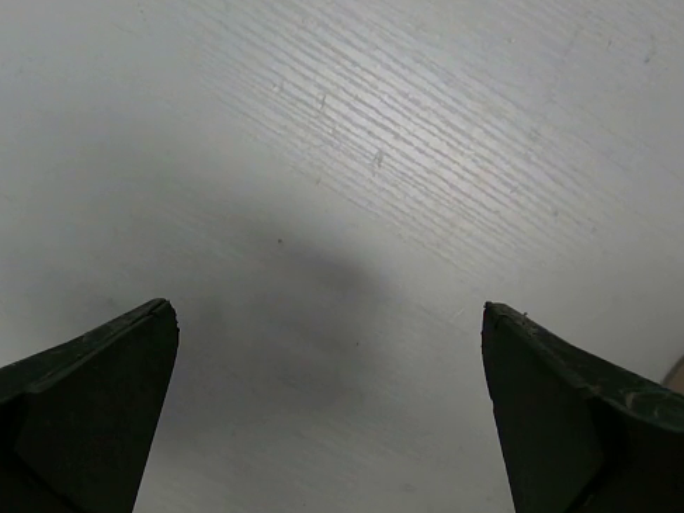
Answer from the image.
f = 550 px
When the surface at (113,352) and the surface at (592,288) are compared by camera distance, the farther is the surface at (592,288).
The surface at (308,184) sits 0.23 m from the camera.
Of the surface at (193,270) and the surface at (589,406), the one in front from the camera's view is the surface at (589,406).
